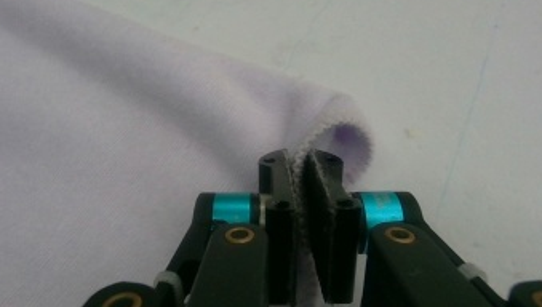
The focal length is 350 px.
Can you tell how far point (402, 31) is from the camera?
around 15.3 centimeters
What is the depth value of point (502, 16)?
around 15.4 centimeters
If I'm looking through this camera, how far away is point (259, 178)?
around 9.5 centimeters
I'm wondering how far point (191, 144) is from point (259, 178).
around 3.1 centimeters
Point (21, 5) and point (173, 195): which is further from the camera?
point (21, 5)
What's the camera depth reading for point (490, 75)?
around 13.7 centimeters
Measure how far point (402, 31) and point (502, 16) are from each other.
around 4.4 centimeters
